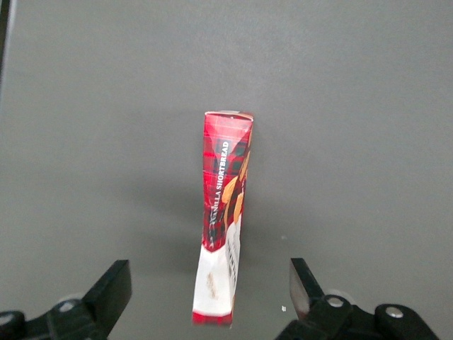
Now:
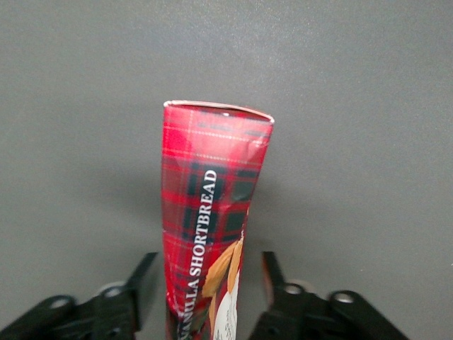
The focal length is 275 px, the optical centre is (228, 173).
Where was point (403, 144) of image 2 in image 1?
[340, 132]
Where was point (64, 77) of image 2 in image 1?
[133, 95]
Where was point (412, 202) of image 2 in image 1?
[348, 169]
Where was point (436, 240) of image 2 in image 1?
[365, 194]
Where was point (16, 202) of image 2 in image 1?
[101, 172]
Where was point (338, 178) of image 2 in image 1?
[301, 154]
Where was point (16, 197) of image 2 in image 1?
[101, 169]
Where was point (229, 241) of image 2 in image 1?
[234, 175]
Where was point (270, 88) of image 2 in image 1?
[257, 100]
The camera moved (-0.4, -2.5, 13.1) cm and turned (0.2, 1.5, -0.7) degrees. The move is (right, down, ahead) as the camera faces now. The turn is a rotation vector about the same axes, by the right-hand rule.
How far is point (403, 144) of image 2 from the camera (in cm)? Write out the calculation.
In image 1: (340, 132)
Lens distortion: small
Corrected for the turn = (340, 132) rotated by (-0.2, -1.5, 0.7) degrees = (332, 135)
Shift in x = 332 - 403 = -71 px
Pixels from centre = 332 - 228 = 104 px
Depth = (focal length * move right - pixels from centre * move ahead) / shift = (275 * (-0.4) - 104 * 13.1) / (-71) = (-110 - 1362.4) / (-71) = -1472.4 / (-71) = 20.7 cm
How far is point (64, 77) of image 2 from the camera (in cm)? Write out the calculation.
In image 1: (133, 95)
Lens distortion: small
Corrected for the turn = (133, 95) rotated by (-0.2, -1.5, 0.7) degrees = (126, 94)
Shift in x = 126 - 64 = 62 px
Pixels from centre = 126 - 228 = -102 px
Depth = (focal length * move right - pixels from centre * move ahead) / shift = (275 * (-0.4) - (-102) * 13.1) / 62 = (-110 - (-1336.2)) / 62 = 1226.2 / 62 = 19.8 cm
